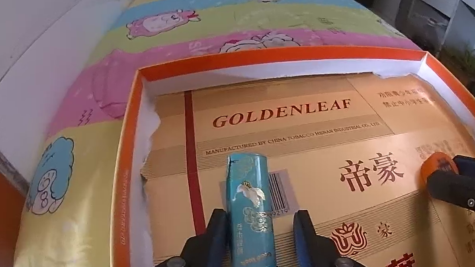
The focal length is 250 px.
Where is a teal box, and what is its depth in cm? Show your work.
Pixel: (253, 231)
Endpoints: (230, 230), (272, 227)
Span in the image = √((272 − 230)² + (230 − 227)²) = 42 px
True span ≈ 2.0 cm
Distance from the camera = focal length × true span / span in the image = 250 × 2.0 / 42 = 11.9 cm
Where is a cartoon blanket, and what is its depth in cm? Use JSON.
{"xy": [80, 103], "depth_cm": 19.3}
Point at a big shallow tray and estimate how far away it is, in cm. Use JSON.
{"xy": [128, 127], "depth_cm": 13.3}
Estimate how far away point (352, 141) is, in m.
0.162
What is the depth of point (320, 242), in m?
0.094
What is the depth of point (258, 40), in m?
0.263
